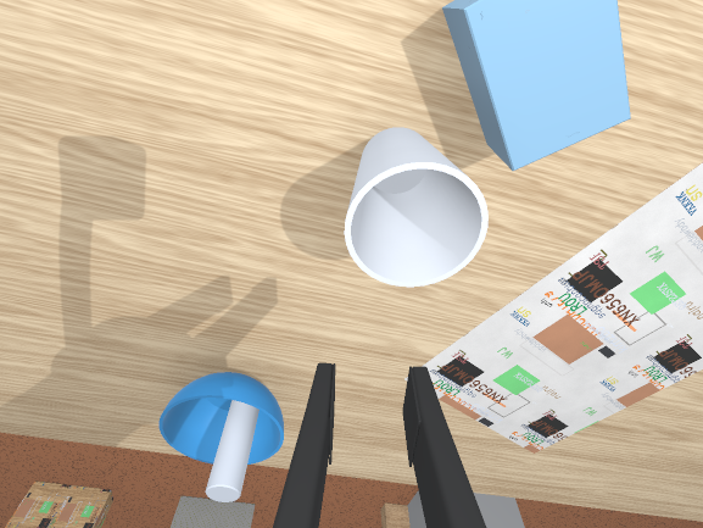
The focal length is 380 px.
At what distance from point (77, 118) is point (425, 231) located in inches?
8.79

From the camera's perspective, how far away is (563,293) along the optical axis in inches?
12.30

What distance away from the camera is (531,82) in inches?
6.98

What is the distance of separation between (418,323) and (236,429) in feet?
0.613

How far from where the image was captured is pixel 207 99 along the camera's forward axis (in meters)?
0.225

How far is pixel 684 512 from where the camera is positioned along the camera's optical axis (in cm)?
54.0

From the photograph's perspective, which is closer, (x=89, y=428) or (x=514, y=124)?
(x=514, y=124)

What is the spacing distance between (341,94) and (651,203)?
0.227m

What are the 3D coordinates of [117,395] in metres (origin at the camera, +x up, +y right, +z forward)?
(-0.133, -0.236, 0.387)

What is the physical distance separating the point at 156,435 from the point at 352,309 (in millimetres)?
287

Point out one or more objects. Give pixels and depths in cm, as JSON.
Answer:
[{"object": "cup", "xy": [412, 212], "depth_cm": 23.7}, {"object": "bowl", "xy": [208, 416], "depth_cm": 38.7}, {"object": "box", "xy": [542, 56], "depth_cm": 17.1}, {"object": "cylinder", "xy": [233, 454], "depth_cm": 32.5}]

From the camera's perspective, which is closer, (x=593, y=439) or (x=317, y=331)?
(x=317, y=331)

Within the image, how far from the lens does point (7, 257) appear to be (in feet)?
0.952

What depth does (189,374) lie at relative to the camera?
36.9 centimetres

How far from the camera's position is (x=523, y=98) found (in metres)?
0.181

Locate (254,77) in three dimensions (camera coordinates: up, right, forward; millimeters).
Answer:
(108, -57, 218)

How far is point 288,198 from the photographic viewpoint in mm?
263
